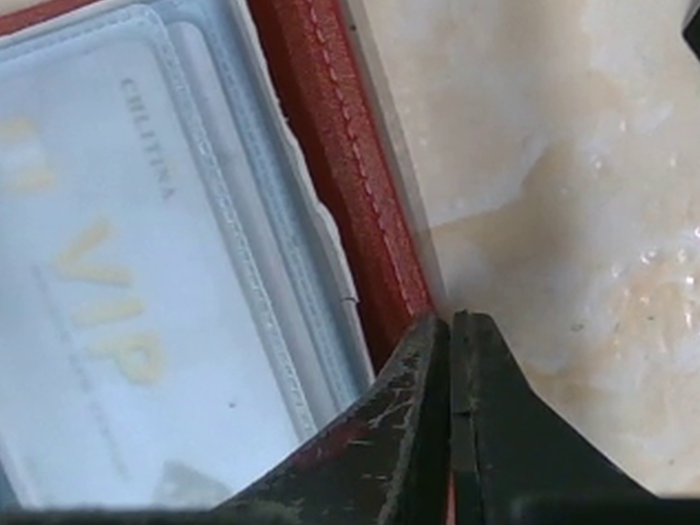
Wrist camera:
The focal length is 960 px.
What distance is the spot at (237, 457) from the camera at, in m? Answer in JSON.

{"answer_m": 0.159}

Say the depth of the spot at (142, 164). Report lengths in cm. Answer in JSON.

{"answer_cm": 14.8}

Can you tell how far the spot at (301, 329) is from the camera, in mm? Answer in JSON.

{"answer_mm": 151}

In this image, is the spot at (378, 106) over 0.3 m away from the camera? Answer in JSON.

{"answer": false}

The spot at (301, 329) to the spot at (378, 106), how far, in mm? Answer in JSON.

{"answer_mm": 36}

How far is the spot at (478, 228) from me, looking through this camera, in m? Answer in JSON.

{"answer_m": 0.148}

